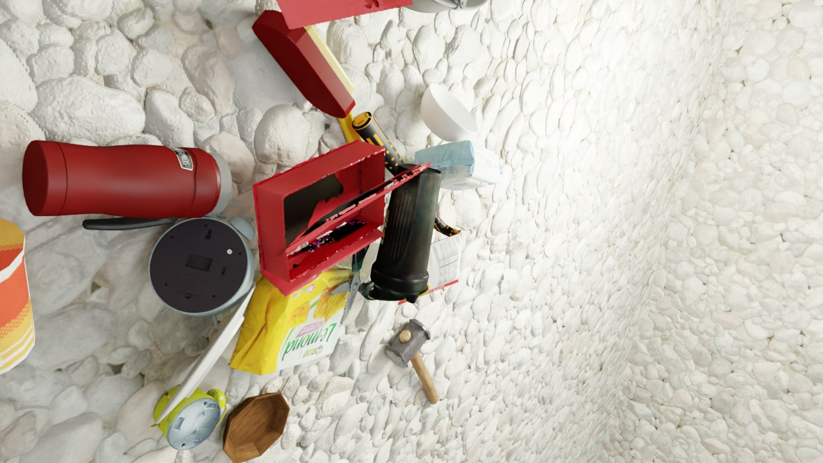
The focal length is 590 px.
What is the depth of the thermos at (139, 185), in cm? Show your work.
Edge pixels: (22, 177), (231, 185)
Physical size parallel to the image plane ≈ 23.5 cm
Apparent size = √((231 − 22)² + (185 − 177)²) = 209 px
Distance = focal length × physical size ÷ apparent size = 590 × 23.5 ÷ 209 = 66.3 cm
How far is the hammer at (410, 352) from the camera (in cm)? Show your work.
Edge pixels: (388, 343), (438, 398)
Physical size parallel to the image plane ≈ 16.8 cm
Apparent size = √((438 − 388)² + (398 − 343)²) = 74 px
Distance = focal length × physical size ÷ apparent size = 590 × 16.8 ÷ 74 = 133.9 cm
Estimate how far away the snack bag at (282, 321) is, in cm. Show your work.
Edge pixels: (229, 366), (348, 270)
Physical size parallel to the image plane ≈ 23.6 cm
Apparent size = √((348 − 229)² + (366 − 270)²) = 153 px
Distance = focal length × physical size ÷ apparent size = 590 × 23.6 ÷ 153 = 91.0 cm
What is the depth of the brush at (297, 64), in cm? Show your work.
Edge pixels: (264, 10), (346, 116)
Physical size parallel to the image plane ≈ 17.6 cm
Apparent size = √((346 − 264)² + (116 − 10)²) = 134 px
Distance = focal length × physical size ÷ apparent size = 590 × 17.6 ÷ 134 = 77.5 cm
